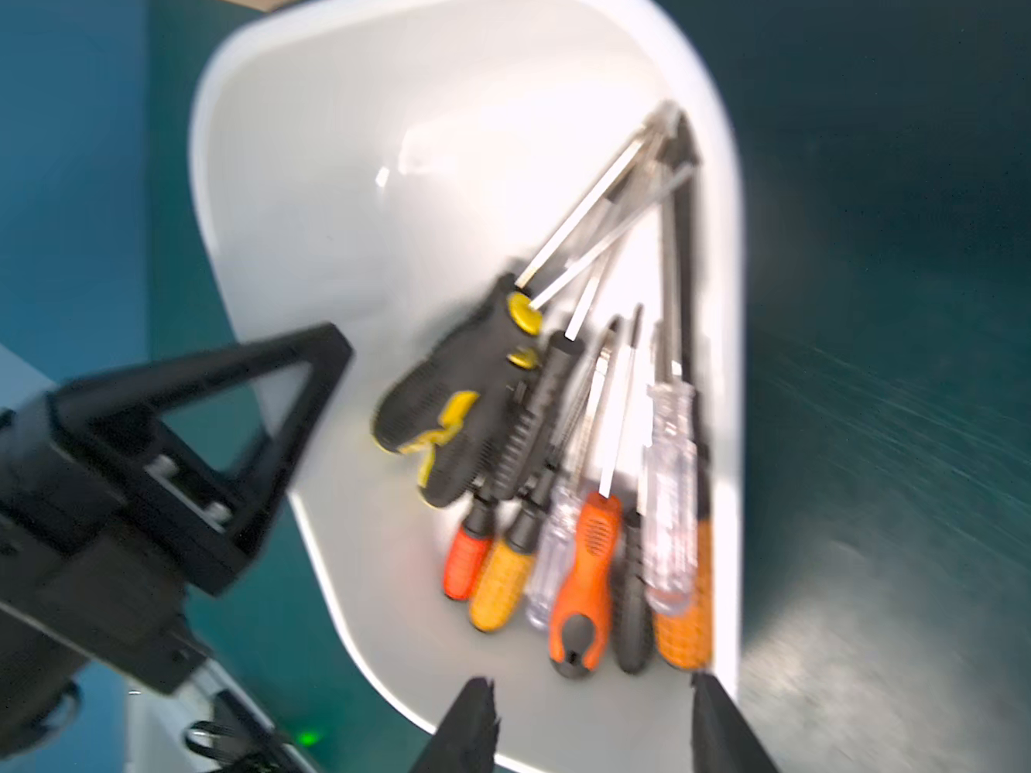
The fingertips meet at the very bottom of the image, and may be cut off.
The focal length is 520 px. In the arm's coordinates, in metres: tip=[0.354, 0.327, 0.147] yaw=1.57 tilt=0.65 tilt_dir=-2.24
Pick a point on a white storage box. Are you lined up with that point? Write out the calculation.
White storage box: pixel (401, 184)
Going straight down, the gripper lands at: (707, 612)
Offset right in the picture ~ -0.114 m
Offset up in the picture ~ 0.127 m
Picture right, in the arm's axes = (cos(yaw), sin(yaw)) = (cos(1.57), sin(1.57)) = (0.001, 1.000)
Picture up, in the arm's axes = (-sin(yaw), cos(yaw)) = (-1.000, 0.001)
Move = offset right * picture right + offset up * picture up = -0.114 * (0.001, 1.000) + 0.127 * (-1.000, 0.001) = (-0.127, -0.114) m
Target = tip + move = (0.354, 0.327) + (-0.127, -0.114) = (0.227, 0.213) m
Length of the move = sqrt((-0.127)**2 + (-0.114)**2) = 0.171 m
Lined up (within 0.02 m)? 0.171 >= 0.02, so no
